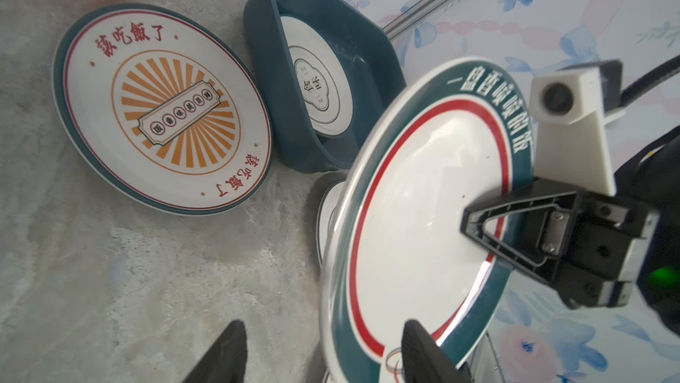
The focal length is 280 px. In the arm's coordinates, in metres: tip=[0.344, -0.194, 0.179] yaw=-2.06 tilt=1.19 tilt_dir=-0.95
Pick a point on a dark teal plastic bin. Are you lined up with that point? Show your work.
Dark teal plastic bin: at (280, 44)
Where the gripper would land if lowered vertically: (149, 337)
Gap right in the picture ≈ 0.032 m
Gap up in the picture ≈ 0.252 m
Picture right, in the arm's axes = (cos(yaw), sin(yaw)) = (cos(-2.06), sin(-2.06)) = (-0.470, -0.883)
Picture up, in the arm's axes = (-sin(yaw), cos(yaw)) = (0.883, -0.470)
Move = gap right × picture right + gap up × picture up = 0.032 × (-0.470, -0.883) + 0.252 × (0.883, -0.470) = (0.207, -0.147) m
Target = tip + move = (0.344, -0.194) + (0.207, -0.147) = (0.551, -0.341) m
Length of the move = √(0.207² + (-0.147)²) = 0.254 m
Lined up (within 0.02 m)? 0.254 ≥ 0.02, so no
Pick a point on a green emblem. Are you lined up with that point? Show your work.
Green emblem: at (320, 89)
Where the gripper would land if lowered vertically: (149, 337)
Gap right in the picture ≈ 0.140 m
Gap up in the picture ≈ 0.302 m
Picture right, in the arm's axes = (cos(yaw), sin(yaw)) = (cos(-2.06), sin(-2.06)) = (-0.470, -0.883)
Picture up, in the arm's axes = (-sin(yaw), cos(yaw)) = (0.883, -0.470)
Move = gap right × picture right + gap up × picture up = 0.140 × (-0.470, -0.883) + 0.302 × (0.883, -0.470) = (0.201, -0.266) m
Target = tip + move = (0.344, -0.194) + (0.201, -0.266) = (0.545, -0.460) m
Length of the move = √(0.201² + (-0.266)²) = 0.333 m
Lined up (within 0.02 m)? 0.333 ≥ 0.02, so no
